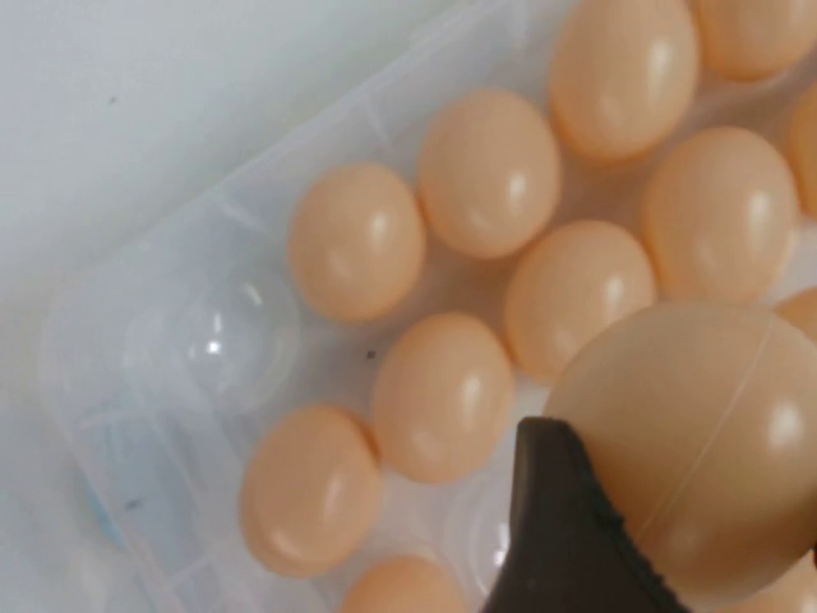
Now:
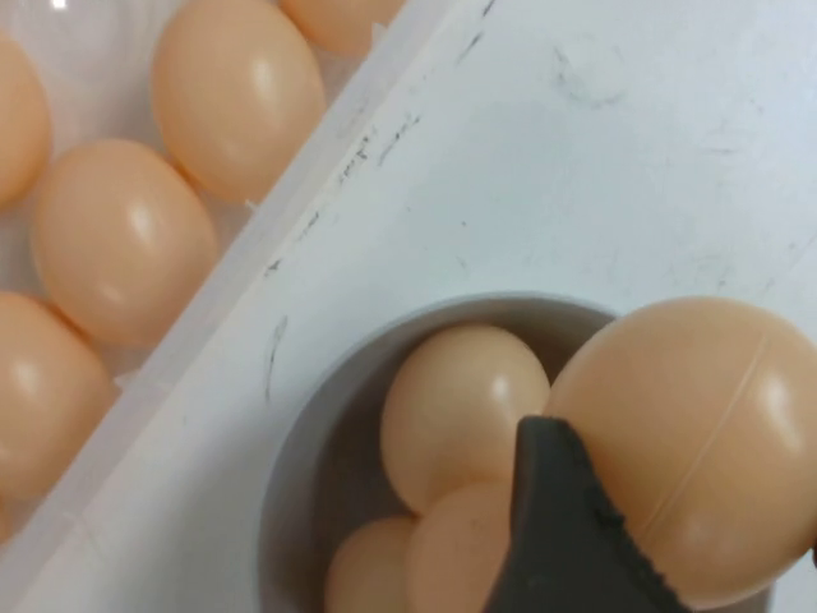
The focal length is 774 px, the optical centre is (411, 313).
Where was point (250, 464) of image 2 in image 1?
out of view
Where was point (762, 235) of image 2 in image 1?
out of view
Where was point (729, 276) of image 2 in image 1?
out of view
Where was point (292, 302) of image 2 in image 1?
out of view
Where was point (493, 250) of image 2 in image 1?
out of view
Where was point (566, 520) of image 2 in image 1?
on the gripper
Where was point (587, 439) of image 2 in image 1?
on the gripper
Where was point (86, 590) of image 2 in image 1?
out of view
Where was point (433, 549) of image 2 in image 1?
out of view
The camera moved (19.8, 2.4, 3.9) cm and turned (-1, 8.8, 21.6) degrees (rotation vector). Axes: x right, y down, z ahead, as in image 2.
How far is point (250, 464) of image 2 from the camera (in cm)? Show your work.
Match in image 1: out of view, so can't triangulate
Estimated depth ~ 21.6 cm
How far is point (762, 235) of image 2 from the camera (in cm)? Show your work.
Match in image 1: out of view, so can't triangulate
Estimated depth ~ 22.1 cm
